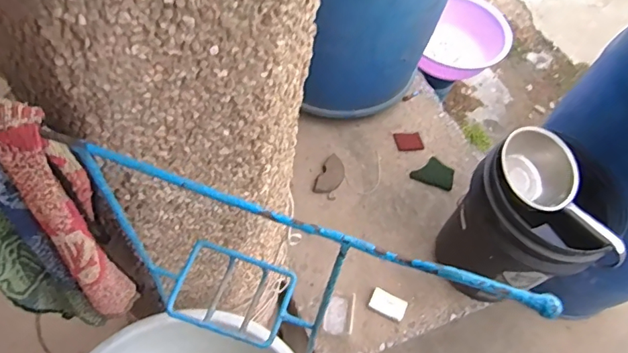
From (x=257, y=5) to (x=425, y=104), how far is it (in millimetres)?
1257

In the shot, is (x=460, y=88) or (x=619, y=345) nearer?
(x=619, y=345)

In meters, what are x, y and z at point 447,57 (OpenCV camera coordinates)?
(0.481, -0.427, 1.723)

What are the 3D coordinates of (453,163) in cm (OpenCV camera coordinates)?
(42.4, -3.7, 143.1)

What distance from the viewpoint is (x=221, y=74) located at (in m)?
0.410

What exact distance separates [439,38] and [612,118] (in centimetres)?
78.1

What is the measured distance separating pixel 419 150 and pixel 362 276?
1.524 feet

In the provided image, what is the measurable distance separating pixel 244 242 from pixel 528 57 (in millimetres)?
2018

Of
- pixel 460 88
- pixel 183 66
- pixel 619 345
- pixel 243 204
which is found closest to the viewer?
pixel 243 204

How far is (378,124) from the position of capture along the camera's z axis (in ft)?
4.806

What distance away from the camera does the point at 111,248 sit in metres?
0.608

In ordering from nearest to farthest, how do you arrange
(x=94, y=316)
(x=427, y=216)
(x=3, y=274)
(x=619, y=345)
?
1. (x=3, y=274)
2. (x=94, y=316)
3. (x=427, y=216)
4. (x=619, y=345)

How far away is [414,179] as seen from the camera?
1386mm

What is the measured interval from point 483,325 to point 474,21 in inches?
40.38

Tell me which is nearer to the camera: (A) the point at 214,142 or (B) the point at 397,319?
(A) the point at 214,142

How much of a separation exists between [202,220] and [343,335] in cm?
63.0

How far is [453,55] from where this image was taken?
1710 mm

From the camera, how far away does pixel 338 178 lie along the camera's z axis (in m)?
1.347

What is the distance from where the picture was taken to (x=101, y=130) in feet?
1.352

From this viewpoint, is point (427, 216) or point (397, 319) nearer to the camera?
point (397, 319)

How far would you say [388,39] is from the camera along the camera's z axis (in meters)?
1.175

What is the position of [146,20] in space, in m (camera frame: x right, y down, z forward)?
(-0.117, -0.109, 0.344)

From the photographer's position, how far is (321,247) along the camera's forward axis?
1216 millimetres
